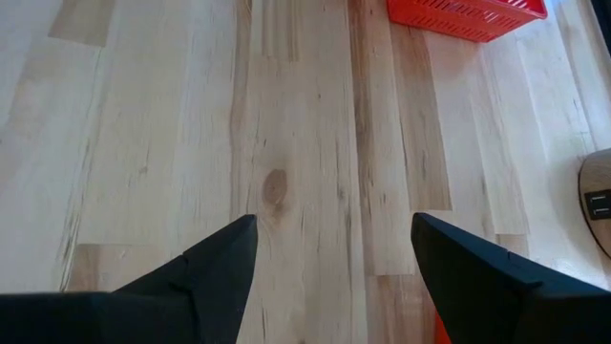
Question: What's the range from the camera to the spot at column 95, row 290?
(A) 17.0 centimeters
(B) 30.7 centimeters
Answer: A

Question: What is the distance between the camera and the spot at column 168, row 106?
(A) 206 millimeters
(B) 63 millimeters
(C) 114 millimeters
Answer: A

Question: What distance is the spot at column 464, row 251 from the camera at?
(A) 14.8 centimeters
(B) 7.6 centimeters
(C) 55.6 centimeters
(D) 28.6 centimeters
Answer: B

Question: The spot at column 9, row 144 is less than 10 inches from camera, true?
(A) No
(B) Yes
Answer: B

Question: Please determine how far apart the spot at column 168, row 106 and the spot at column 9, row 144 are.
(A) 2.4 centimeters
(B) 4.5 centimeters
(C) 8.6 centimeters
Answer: C

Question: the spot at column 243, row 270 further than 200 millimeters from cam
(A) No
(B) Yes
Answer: A

